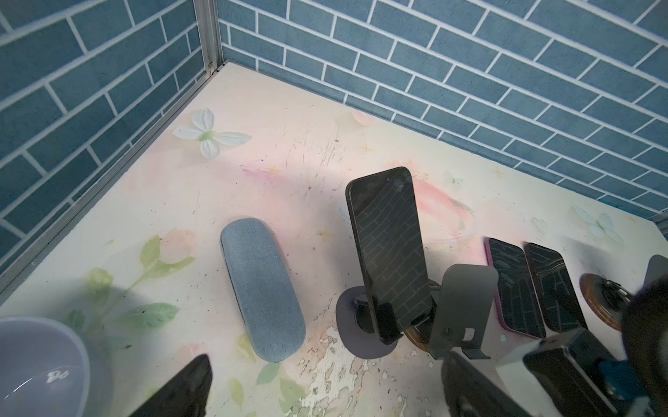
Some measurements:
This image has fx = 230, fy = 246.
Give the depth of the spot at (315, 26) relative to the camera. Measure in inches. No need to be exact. 19 inches
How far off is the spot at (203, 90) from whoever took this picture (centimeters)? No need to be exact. 45 centimeters
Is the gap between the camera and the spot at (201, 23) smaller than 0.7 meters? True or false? true
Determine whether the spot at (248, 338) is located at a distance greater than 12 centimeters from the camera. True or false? true
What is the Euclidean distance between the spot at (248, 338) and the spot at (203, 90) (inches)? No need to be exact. 17 inches
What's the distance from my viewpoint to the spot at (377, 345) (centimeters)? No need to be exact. 29 centimeters
